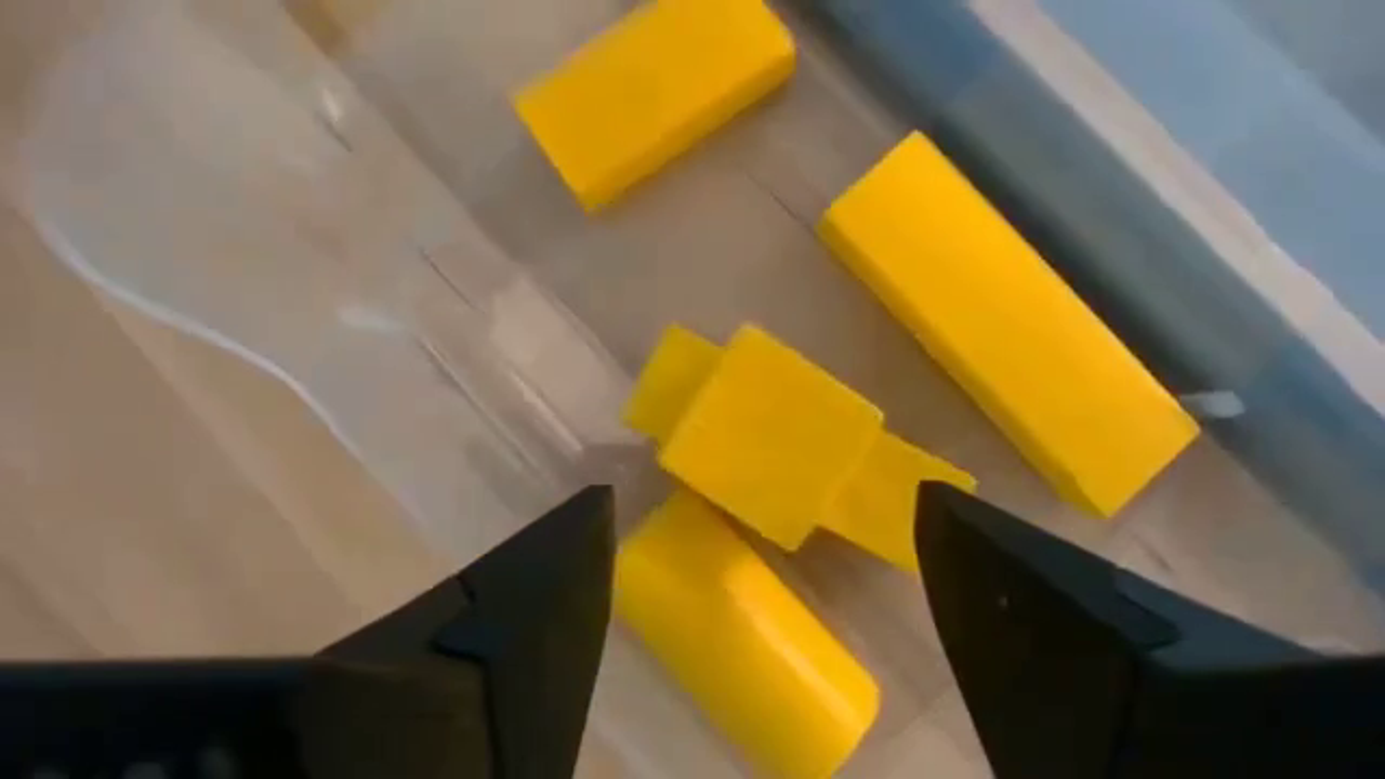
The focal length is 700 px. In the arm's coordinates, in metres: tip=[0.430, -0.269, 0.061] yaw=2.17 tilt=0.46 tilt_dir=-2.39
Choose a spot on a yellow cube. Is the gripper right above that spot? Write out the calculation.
Yellow cube: pixel (769, 436)
Where the gripper would land: (769, 500)
Gap right in the picture: about 0.000 m
Gap up in the picture: about 0.012 m
Picture right, in the arm's axes = (cos(yaw), sin(yaw)) = (cos(2.17), sin(2.17)) = (-0.564, 0.826)
Picture up, in the arm's axes = (-sin(yaw), cos(yaw)) = (-0.826, -0.564)
Move = gap right * picture right + gap up * picture up = 0.000 * (-0.564, 0.826) + 0.012 * (-0.826, -0.564) = (-0.010, -0.007) m
Target = tip + move = (0.430, -0.269) + (-0.010, -0.007) = (0.420, -0.276) m
Distance to move = sqrt((-0.010)^2 + (-0.007)^2) = 0.012 m
Lined up (within 0.02 m)? 0.012 < 0.02, so yes
